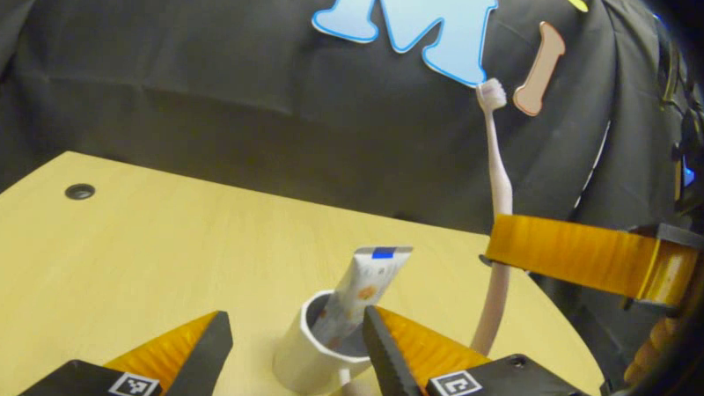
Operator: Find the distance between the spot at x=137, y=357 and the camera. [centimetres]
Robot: 6.9 centimetres.
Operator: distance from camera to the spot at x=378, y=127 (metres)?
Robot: 0.587 metres.
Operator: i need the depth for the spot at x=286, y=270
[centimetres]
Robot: 39.1 centimetres.
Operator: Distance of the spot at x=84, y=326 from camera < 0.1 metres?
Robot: No.
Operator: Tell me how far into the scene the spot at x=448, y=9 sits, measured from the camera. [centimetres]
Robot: 47.4 centimetres.
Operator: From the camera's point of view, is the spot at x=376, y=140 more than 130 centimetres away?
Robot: No.
